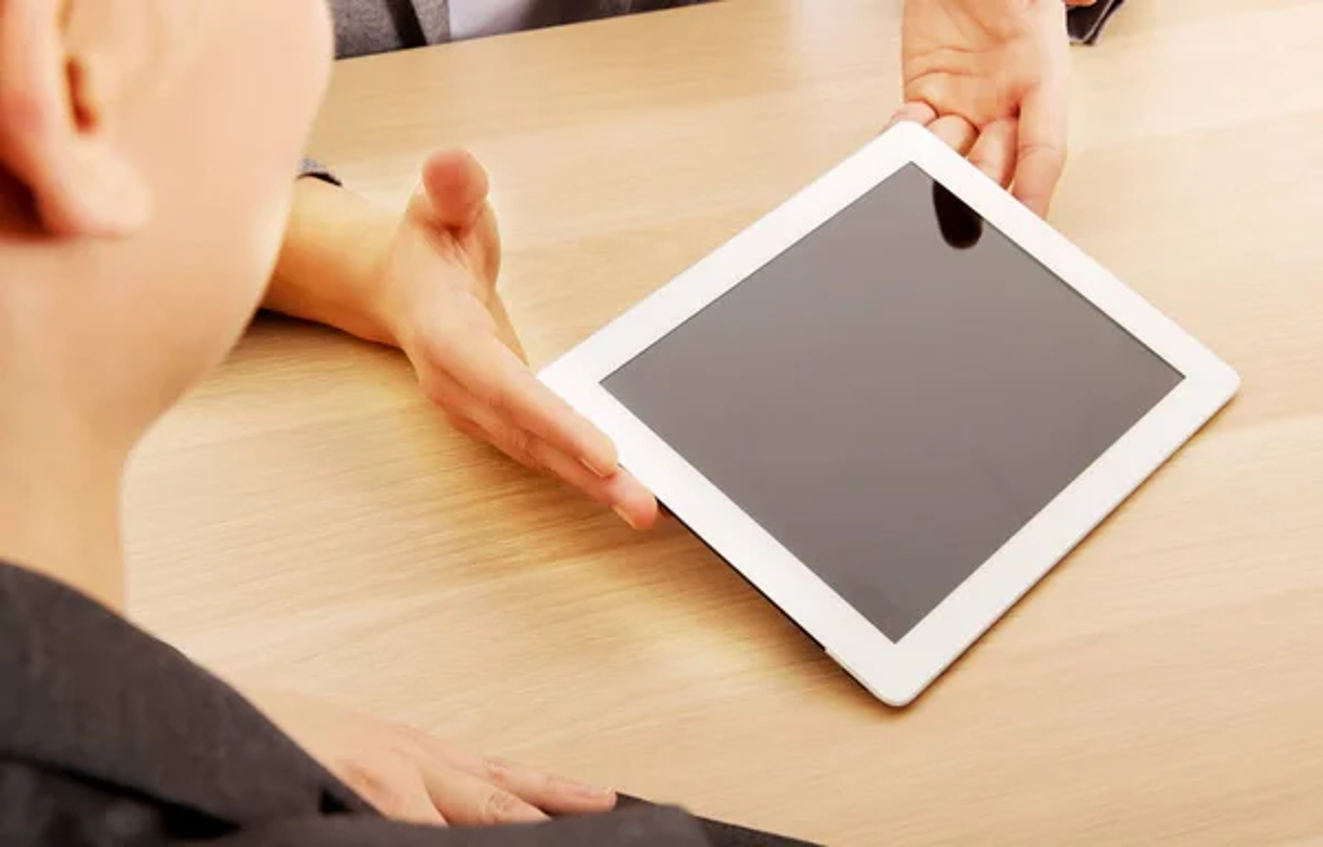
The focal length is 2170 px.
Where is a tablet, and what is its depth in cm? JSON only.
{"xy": [894, 402], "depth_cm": 90.7}
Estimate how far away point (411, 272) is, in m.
0.968
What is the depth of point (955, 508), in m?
0.880
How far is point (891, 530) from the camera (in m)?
0.874
